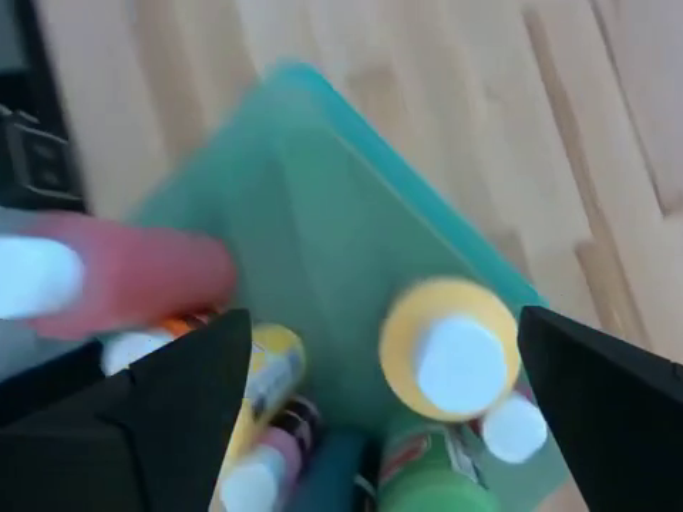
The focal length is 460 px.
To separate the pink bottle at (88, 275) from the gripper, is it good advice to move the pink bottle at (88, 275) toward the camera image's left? Yes
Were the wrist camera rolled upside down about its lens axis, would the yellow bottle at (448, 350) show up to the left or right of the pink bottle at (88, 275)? Left
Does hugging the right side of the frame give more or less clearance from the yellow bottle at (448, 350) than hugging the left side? Less
